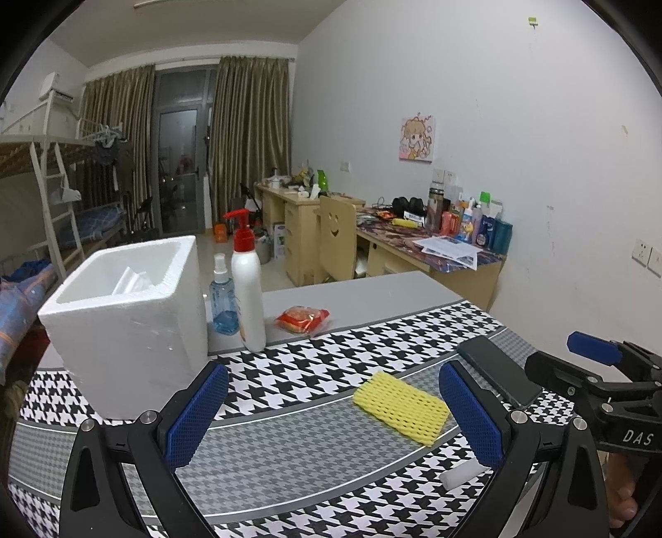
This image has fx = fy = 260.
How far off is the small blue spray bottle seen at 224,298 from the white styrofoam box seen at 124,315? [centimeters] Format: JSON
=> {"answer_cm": 20.3}
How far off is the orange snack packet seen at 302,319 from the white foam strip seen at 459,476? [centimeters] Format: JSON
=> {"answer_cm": 31.6}
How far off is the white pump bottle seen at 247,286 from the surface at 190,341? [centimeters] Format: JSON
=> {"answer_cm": 10.9}
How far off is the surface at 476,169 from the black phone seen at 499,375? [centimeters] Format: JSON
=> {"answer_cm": 113.3}
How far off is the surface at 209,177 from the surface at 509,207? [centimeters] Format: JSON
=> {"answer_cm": 352.1}
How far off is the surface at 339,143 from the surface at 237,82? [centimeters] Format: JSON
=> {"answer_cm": 210.1}
